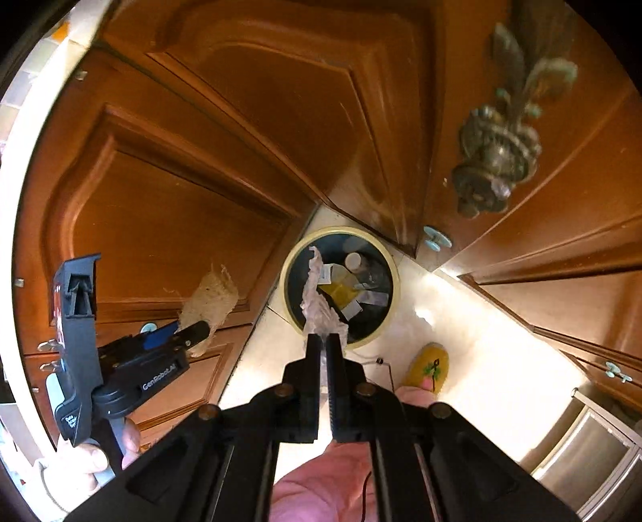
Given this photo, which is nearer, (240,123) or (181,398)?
(240,123)

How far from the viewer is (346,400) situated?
0.249 feet

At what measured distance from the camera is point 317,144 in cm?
21.8

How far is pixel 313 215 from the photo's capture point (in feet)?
2.349

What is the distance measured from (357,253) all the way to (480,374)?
50.4cm

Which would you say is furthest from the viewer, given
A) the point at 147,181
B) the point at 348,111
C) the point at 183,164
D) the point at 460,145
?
the point at 183,164

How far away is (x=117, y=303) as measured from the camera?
0.957ft

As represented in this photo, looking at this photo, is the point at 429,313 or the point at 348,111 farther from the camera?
the point at 429,313

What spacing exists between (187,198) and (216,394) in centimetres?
71.5

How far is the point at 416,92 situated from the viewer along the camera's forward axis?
72 mm

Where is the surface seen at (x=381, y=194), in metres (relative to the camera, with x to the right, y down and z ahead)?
(0.067, -0.091, 0.258)

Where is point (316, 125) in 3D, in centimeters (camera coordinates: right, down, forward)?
(-0.4, -12.1, 17.2)

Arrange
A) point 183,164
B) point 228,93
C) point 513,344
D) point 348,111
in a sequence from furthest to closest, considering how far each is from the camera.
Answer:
point 513,344 > point 183,164 > point 228,93 > point 348,111

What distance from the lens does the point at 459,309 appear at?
59.2cm

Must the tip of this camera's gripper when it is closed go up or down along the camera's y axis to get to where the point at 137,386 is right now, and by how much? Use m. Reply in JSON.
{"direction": "down", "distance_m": 0.034}

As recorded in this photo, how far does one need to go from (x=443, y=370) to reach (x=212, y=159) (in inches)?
27.26

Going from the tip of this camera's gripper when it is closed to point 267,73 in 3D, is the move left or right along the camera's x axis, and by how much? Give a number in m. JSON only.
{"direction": "left", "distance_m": 0.035}

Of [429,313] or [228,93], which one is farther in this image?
[429,313]

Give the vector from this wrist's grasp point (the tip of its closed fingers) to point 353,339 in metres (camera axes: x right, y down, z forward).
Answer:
(0.063, 0.089, 0.350)

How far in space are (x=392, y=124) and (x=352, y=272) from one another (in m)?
0.549

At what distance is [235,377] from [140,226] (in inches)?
27.88

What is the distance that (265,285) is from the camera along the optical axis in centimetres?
68.3

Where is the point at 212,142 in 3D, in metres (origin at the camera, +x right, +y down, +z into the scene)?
(-0.161, -0.197, 0.299)

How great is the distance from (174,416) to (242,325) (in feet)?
1.287

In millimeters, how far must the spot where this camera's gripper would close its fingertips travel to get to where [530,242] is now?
164

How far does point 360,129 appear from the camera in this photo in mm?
137

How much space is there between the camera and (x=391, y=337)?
654 mm
